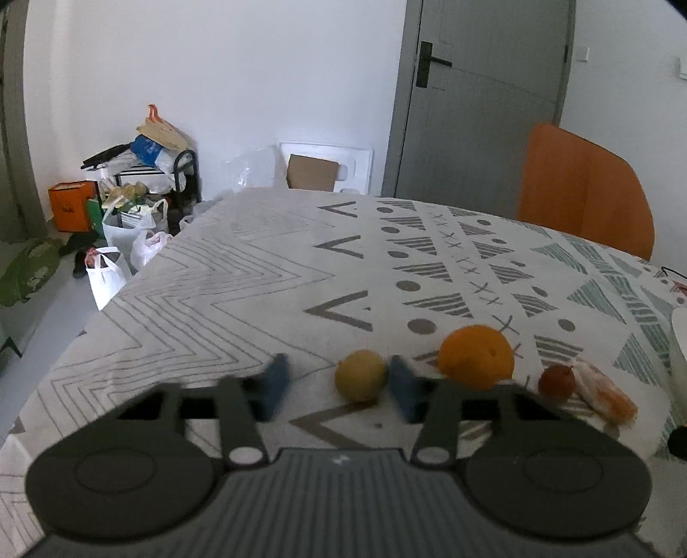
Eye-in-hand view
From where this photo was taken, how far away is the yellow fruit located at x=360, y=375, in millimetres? Approx. 145 mm.
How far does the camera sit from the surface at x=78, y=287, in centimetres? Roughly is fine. Approx. 126 cm.
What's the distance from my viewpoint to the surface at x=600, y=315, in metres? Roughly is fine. Approx. 0.22 m.
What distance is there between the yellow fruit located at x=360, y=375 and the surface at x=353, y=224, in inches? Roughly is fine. Approx. 8 in.
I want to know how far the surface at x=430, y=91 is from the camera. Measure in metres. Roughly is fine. Approx. 1.24 m.
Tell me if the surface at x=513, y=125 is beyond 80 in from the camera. No.
